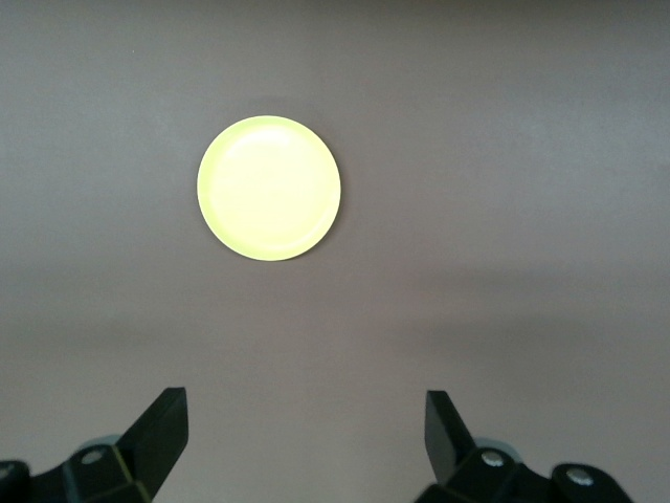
Work out how far the point at (269, 181) is from the camera's viewpoint. [cm]
53.3 centimeters
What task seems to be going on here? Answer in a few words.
Possibly reaching for the round disc
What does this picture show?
A round, pale yellow-green plate-like disc lies on a plain grey surface, with two black gripper fingers at the bottom edge.
I need to know which of the point at (272, 438) and the point at (398, 21) is farther from the camera.
The point at (272, 438)
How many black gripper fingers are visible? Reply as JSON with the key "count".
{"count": 2}
The yellow plate at (269, 187) is how far from the camera in cm?
53.4 centimeters
